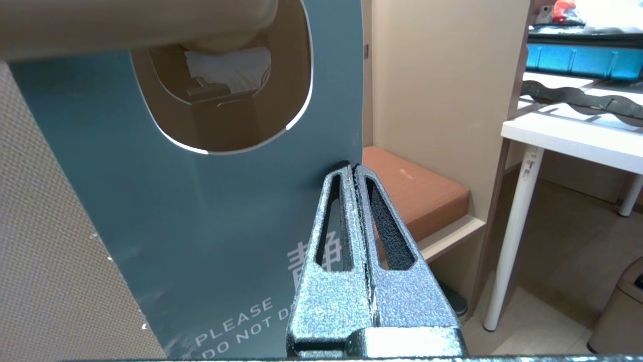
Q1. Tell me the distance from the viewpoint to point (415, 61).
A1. approx. 92.9 cm

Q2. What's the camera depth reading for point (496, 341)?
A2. approx. 106.1 cm

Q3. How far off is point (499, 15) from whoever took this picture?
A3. approx. 70.5 cm

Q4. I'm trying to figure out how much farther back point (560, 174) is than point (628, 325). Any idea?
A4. approx. 90.3 cm

